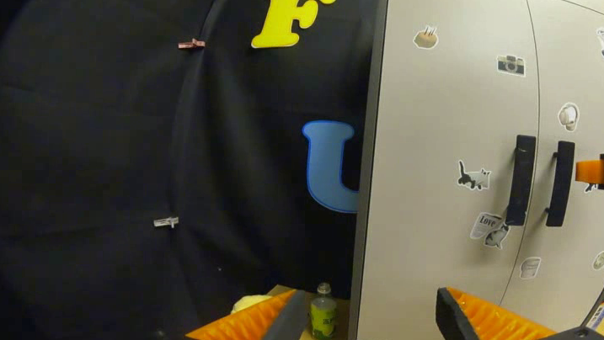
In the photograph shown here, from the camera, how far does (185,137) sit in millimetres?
846

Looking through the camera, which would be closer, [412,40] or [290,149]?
[412,40]

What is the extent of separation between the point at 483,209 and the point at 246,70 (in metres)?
0.81

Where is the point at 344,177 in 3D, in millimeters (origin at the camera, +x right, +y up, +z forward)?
(124, -24, 772)

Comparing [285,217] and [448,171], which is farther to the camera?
[285,217]

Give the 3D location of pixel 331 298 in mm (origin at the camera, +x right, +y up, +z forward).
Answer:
(54, -354, 588)

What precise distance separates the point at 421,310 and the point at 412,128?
1.148 feet

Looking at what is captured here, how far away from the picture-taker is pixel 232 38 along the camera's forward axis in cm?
82.4

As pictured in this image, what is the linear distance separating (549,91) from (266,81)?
2.498 ft

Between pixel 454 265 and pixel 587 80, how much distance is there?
42.6 centimetres

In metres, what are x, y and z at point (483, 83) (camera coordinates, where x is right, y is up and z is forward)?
(0.253, 0.146, 0.305)

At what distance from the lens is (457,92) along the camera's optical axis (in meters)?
0.32

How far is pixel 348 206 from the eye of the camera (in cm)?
77.8

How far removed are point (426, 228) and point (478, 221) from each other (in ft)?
0.27

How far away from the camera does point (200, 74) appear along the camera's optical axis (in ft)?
2.72

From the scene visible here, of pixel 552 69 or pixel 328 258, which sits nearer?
pixel 552 69

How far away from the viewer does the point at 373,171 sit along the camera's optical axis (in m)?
0.38

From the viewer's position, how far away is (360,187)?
38.6 centimetres

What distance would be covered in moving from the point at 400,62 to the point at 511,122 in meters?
0.20

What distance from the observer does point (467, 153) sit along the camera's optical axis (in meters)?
0.33

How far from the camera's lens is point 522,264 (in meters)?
0.30
